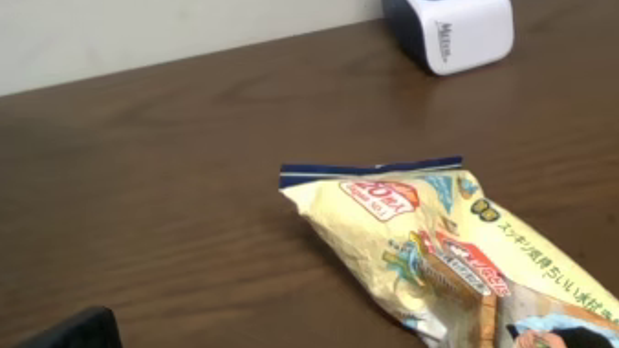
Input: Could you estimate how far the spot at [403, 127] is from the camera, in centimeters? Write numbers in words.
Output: forty-five centimetres
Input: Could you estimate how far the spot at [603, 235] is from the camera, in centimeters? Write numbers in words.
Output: thirty-three centimetres
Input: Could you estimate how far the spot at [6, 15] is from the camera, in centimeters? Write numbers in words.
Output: fifty-five centimetres
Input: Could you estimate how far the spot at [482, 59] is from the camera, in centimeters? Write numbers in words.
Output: fifty centimetres
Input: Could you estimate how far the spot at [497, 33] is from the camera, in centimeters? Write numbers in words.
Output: forty-nine centimetres
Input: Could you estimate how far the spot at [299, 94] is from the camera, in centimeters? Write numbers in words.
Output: fifty-one centimetres
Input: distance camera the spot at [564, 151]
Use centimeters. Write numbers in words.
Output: thirty-nine centimetres
